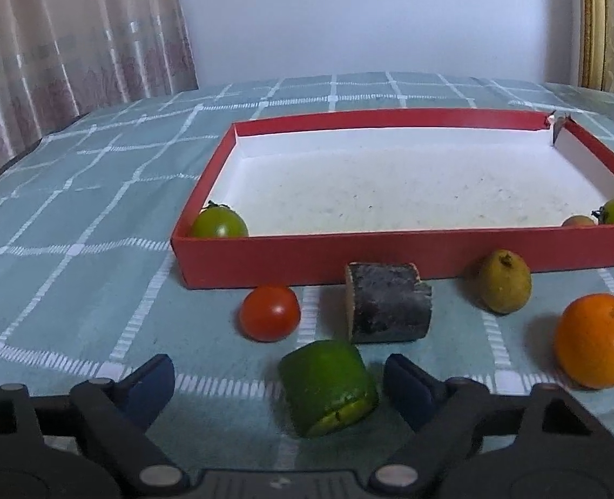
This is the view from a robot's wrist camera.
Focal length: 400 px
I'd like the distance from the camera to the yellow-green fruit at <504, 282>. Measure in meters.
0.170
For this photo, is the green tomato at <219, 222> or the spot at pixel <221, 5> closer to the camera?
green tomato at <219, 222>
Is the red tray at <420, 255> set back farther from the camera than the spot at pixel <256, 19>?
no
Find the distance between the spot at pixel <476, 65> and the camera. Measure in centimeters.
97.1
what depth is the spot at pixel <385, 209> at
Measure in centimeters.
26.1
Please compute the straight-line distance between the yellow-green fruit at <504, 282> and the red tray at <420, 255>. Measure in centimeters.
4.3
